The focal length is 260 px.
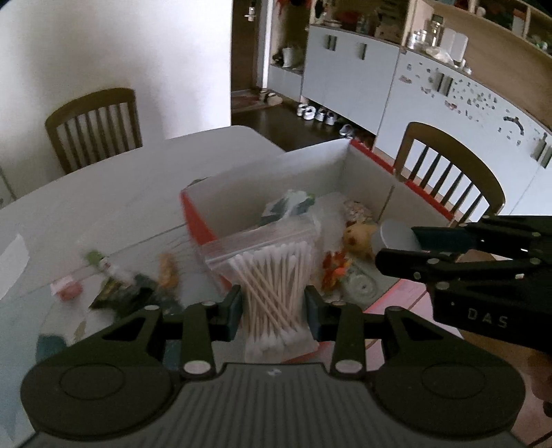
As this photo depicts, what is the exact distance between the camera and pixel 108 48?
72.2 cm

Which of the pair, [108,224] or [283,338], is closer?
[283,338]

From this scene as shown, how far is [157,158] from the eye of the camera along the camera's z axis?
48.4cm

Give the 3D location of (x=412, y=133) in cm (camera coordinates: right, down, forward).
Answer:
(48.3, -33.1, 76.0)

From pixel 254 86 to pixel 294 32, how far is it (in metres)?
0.883

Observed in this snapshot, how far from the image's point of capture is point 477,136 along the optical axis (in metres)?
1.184

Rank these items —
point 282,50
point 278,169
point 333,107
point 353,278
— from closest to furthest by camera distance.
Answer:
point 353,278 < point 278,169 < point 333,107 < point 282,50

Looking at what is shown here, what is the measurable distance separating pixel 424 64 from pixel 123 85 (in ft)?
5.938

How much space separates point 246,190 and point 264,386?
29.1 centimetres

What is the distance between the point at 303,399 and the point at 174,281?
0.290 meters

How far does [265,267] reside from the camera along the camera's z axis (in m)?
0.130

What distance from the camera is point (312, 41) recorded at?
1958mm

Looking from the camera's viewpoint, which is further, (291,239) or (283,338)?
(291,239)

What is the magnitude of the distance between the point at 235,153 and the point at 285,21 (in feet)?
9.301

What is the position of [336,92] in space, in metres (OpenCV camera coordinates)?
(0.576, -1.234, 2.055)

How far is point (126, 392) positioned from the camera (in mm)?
43

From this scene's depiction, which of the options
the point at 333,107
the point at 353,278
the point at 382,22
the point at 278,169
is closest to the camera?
the point at 353,278

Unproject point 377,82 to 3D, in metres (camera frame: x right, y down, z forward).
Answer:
(0.813, -1.145, 1.655)

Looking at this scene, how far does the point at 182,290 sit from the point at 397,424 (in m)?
0.297

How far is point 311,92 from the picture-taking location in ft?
7.603

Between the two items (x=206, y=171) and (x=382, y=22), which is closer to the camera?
(x=206, y=171)

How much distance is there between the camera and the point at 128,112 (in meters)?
0.909

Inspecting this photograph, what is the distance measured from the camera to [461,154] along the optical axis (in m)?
0.644
